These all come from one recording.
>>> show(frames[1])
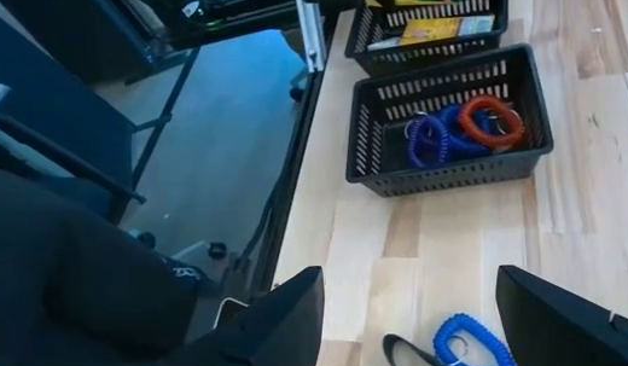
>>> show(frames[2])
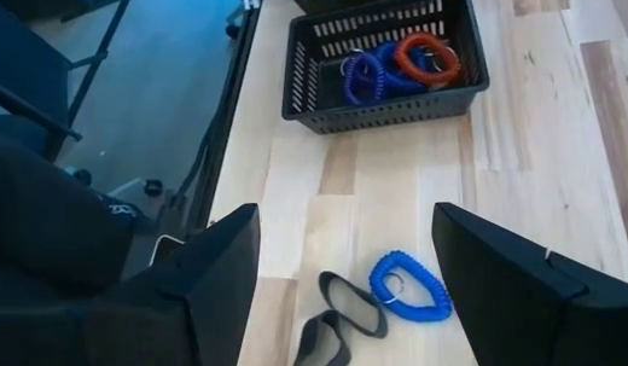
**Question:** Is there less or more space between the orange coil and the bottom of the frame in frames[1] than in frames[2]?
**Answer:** less

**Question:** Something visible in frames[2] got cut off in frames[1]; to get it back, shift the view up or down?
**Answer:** down

